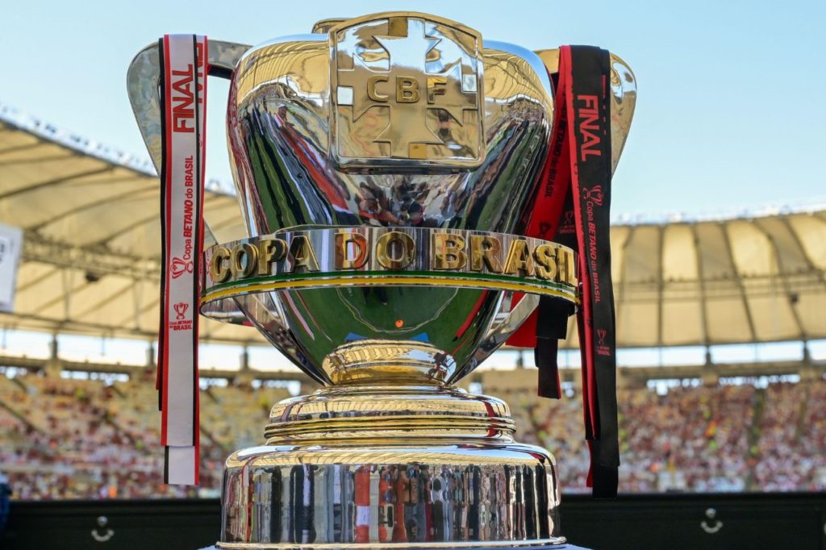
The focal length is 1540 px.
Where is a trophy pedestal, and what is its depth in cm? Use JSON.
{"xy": [390, 474], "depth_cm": 176.9}
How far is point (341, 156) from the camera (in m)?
1.82
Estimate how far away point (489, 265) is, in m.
1.81
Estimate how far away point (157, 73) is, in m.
2.02
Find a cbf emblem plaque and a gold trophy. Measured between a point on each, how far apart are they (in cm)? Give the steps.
Cbf emblem plaque: at (406, 93), depth ≈ 182.0 cm
Gold trophy: at (385, 277), depth ≈ 178.7 cm
Difference across the image ≈ 21.8 cm
Depth difference = 182.0 - 178.7 = 3.3 cm
Straight-line distance = sqrt(difference across the image^2 + depth difference^2) = sqrt(21.8^2 + 3.3^2) = 22.0 cm
